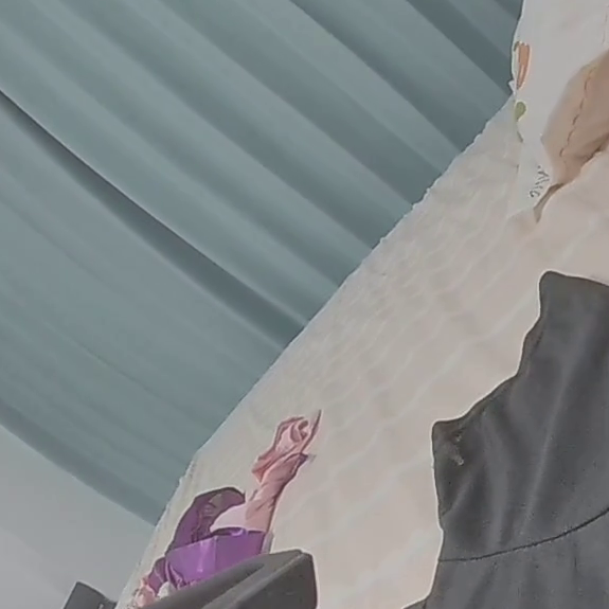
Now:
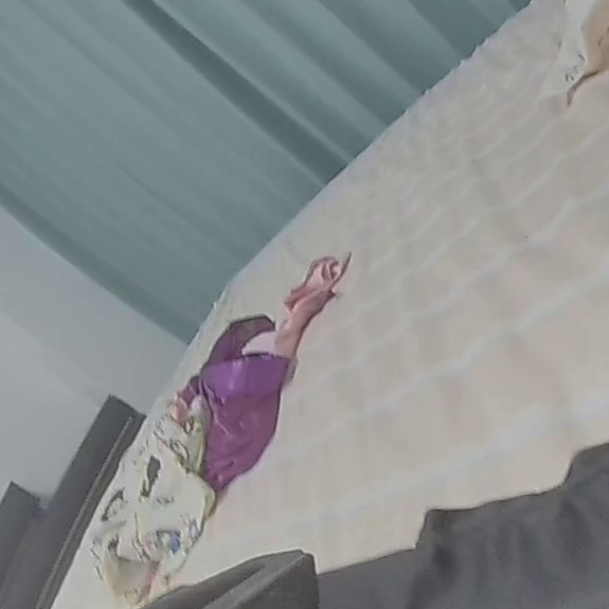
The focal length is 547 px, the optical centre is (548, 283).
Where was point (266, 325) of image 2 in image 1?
[235, 498]
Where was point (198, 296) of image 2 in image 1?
[163, 473]
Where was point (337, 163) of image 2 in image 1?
[297, 326]
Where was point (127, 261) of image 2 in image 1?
[87, 440]
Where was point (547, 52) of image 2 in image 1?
[503, 179]
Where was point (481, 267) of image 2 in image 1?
[471, 404]
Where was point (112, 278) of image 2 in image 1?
[72, 459]
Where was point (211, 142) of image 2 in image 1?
[166, 312]
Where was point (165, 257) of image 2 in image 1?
[126, 435]
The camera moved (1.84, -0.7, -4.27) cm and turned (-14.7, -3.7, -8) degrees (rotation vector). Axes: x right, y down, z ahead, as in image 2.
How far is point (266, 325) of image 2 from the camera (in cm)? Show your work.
Same point in image 1: (235, 498)
Lens distortion: too large to triangulate
Depth ≈ 74.5 cm
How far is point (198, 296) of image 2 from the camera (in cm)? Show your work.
Same point in image 1: (163, 473)
Lens distortion: too large to triangulate
Depth ≈ 228.6 cm
